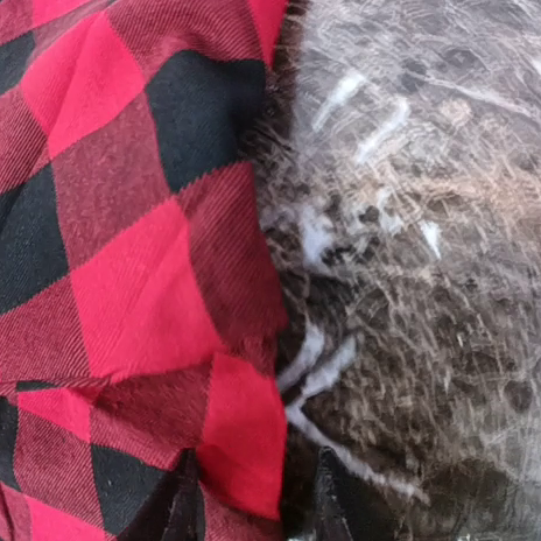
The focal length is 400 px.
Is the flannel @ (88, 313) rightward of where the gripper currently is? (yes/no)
no
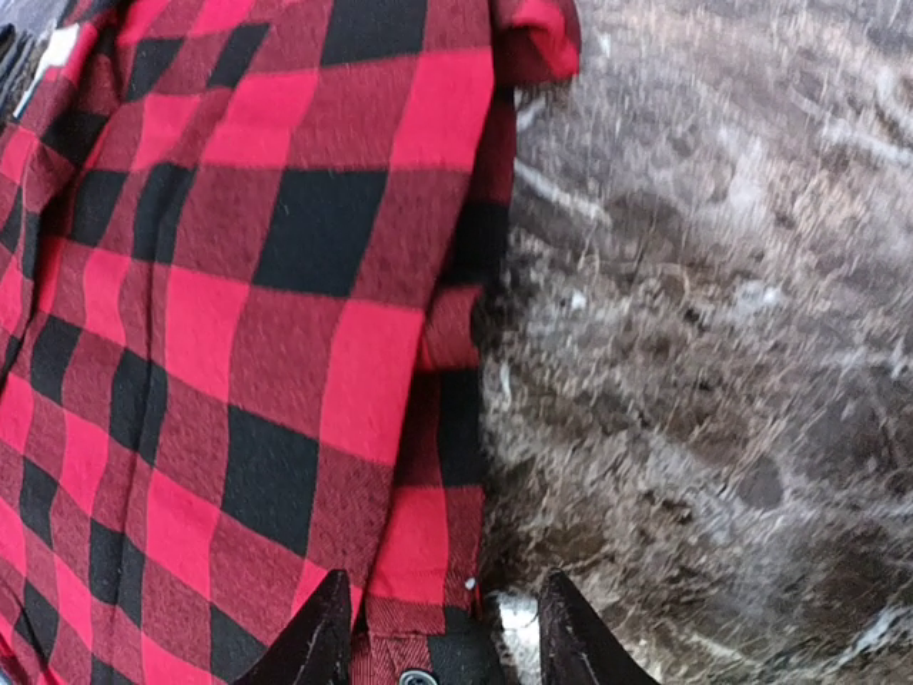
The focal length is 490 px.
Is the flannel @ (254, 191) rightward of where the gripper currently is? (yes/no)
no
